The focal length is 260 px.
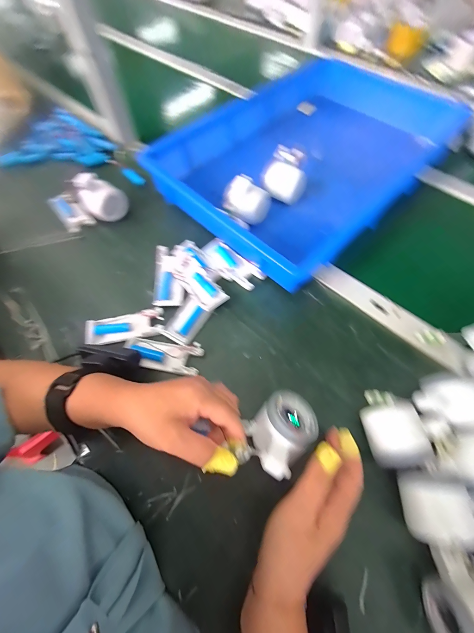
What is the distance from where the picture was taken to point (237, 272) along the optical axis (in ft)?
1.362

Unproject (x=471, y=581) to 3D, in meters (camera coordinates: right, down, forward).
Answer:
(0.212, 0.240, 0.233)

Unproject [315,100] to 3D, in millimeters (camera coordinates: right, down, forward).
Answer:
(187, -516, 615)

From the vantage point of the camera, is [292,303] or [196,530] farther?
[292,303]

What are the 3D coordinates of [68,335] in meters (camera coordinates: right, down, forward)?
(-0.252, 0.028, 0.385)

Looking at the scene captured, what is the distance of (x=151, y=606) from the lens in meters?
0.220

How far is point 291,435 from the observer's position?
0.866ft

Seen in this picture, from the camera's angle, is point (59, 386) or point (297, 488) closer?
point (297, 488)

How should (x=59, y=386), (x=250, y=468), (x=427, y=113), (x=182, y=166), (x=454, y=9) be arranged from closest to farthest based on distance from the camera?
(x=59, y=386) < (x=250, y=468) < (x=182, y=166) < (x=427, y=113) < (x=454, y=9)

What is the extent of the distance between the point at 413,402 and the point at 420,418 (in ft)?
0.058

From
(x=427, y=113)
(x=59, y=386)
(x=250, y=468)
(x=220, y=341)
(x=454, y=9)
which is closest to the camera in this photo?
(x=59, y=386)

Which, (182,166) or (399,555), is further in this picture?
(182,166)

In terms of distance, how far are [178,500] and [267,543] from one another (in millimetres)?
115

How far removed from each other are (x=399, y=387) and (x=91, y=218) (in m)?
0.562

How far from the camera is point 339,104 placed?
0.618m

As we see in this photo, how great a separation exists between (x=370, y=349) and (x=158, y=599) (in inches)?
14.12

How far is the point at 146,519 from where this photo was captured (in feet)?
0.929

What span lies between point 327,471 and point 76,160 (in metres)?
0.722

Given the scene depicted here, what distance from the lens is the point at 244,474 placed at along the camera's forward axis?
0.301 meters

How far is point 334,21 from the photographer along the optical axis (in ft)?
2.512

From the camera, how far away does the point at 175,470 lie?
30.7 cm

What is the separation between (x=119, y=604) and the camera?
0.200 metres

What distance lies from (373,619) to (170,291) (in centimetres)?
43.8
